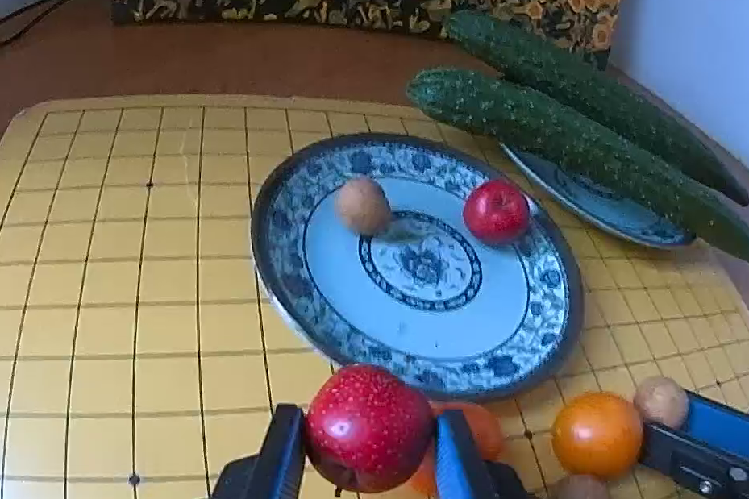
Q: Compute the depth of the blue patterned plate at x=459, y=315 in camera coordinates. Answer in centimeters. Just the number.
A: 20.1
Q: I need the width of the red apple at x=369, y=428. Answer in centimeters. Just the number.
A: 2.9
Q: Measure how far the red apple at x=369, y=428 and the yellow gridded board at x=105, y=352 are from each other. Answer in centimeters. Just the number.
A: 10.7
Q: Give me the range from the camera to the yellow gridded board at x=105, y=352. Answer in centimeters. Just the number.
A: 15.8
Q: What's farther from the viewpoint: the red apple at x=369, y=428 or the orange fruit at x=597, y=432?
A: orange fruit
